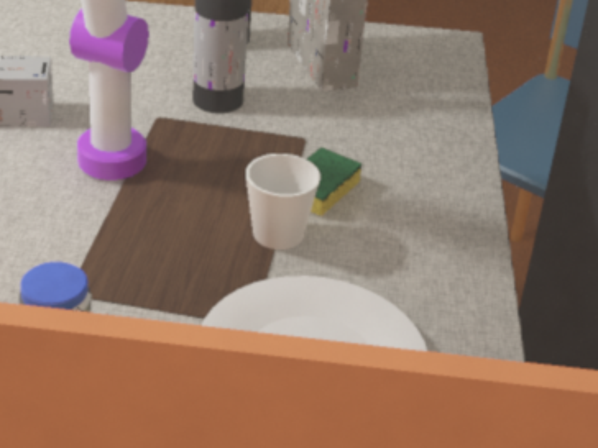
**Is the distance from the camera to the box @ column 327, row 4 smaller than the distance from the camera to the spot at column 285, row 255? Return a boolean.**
false

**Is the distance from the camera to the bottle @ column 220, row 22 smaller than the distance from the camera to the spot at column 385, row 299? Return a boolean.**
false

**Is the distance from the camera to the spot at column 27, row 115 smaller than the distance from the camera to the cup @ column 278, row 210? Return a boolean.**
false

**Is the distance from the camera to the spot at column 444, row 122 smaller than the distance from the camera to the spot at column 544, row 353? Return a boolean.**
true

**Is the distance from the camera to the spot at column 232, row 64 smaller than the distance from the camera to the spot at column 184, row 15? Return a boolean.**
true

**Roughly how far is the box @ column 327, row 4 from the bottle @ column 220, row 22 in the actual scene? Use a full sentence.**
From the box @ column 327, row 4 to the bottle @ column 220, row 22 it is 0.17m.

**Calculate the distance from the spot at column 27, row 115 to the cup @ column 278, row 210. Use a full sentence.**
Going straight from the spot at column 27, row 115 to the cup @ column 278, row 210 covers 0.44m.

